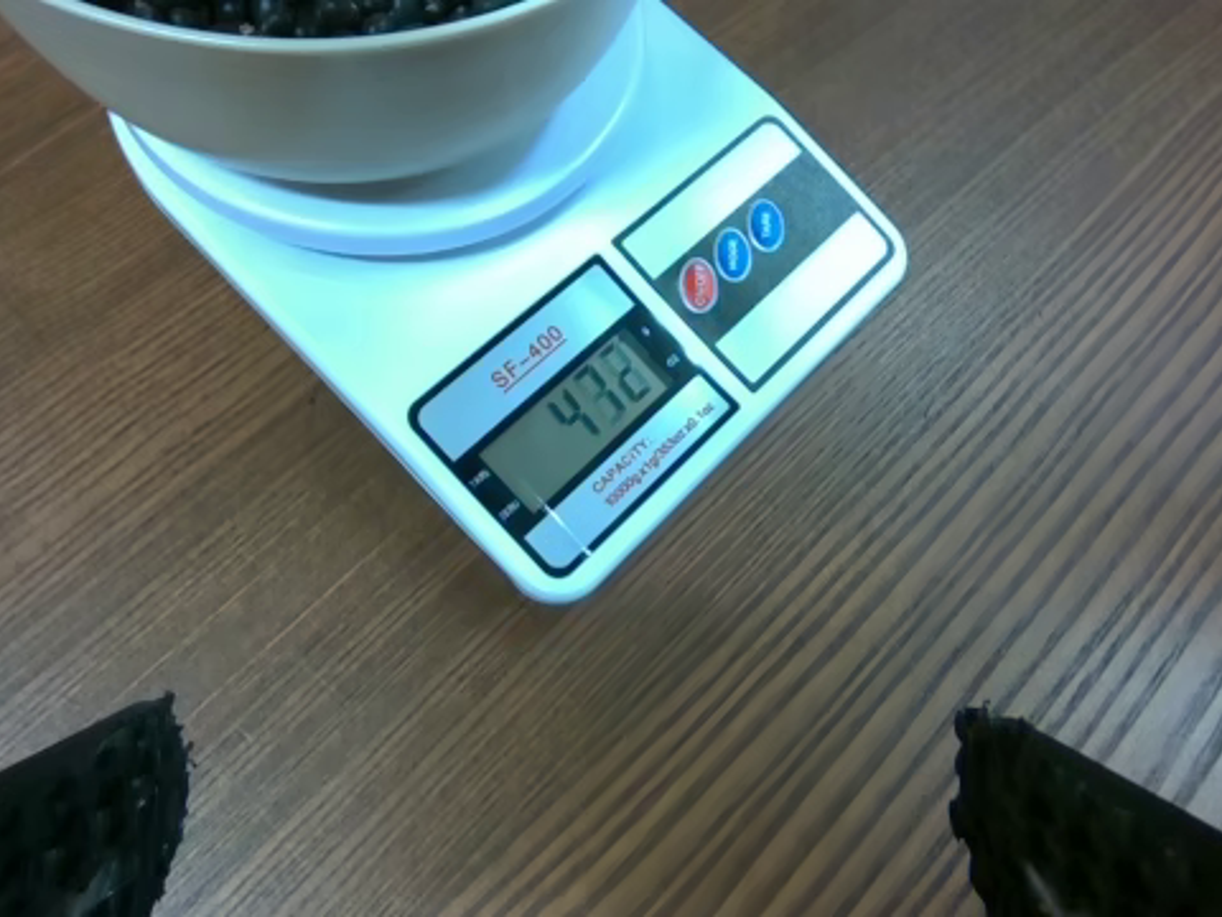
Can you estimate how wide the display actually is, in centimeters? 1.9 cm
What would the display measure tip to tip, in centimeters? 4.9 cm
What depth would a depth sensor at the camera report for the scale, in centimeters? 21.4 cm
